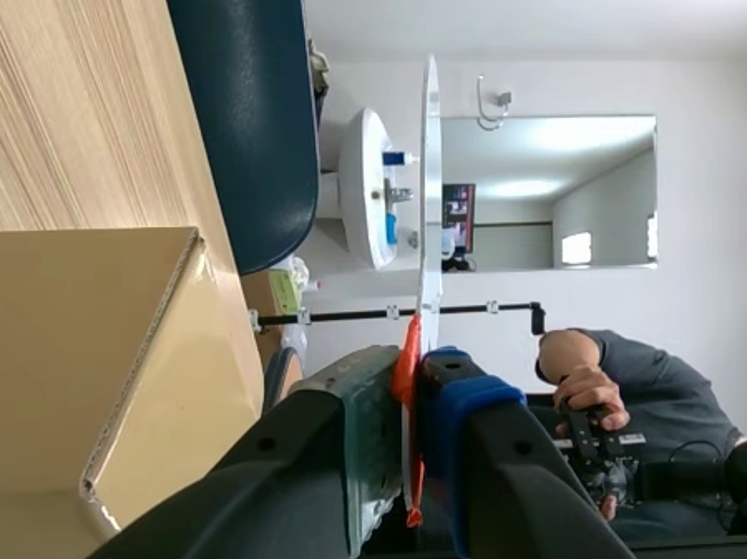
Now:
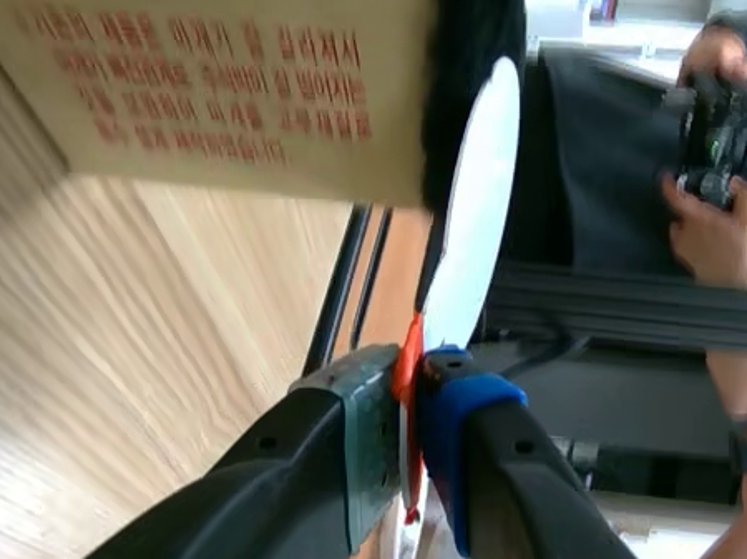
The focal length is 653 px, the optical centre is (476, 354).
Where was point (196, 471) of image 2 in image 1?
out of view
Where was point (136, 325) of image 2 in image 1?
out of view
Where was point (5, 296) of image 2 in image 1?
out of view
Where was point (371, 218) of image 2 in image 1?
out of view
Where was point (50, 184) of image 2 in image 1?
out of view
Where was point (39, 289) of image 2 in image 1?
out of view
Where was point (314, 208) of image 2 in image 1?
out of view
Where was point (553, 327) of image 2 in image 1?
out of view
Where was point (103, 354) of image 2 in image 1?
out of view
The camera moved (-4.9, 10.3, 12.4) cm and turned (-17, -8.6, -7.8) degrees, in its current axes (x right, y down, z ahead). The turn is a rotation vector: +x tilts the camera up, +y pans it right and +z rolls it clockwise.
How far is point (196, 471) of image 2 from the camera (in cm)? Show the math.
Same point in image 1: out of view, so can't triangulate
Depth: about 25.6 cm
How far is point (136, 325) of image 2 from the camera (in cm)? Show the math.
Same point in image 1: out of view, so can't triangulate
Depth: about 20.7 cm
